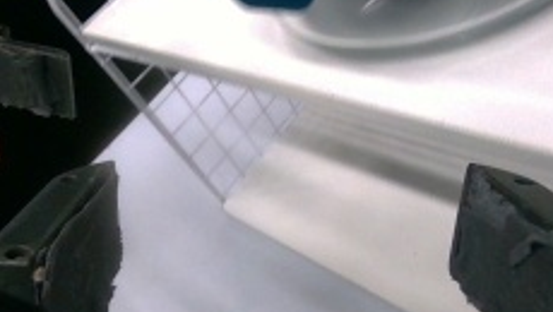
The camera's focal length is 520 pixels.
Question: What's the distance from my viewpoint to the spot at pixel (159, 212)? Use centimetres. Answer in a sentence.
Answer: It's 48.6 centimetres away.

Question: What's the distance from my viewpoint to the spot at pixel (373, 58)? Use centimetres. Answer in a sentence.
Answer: It's 18.2 centimetres away.

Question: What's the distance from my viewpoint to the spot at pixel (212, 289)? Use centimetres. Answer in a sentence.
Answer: It's 40.1 centimetres away.

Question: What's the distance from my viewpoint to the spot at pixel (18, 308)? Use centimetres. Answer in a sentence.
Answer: It's 6.2 centimetres away.

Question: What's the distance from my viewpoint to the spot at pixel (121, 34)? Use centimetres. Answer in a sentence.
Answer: It's 28.8 centimetres away.

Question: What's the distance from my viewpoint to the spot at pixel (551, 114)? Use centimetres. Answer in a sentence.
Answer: It's 13.8 centimetres away.

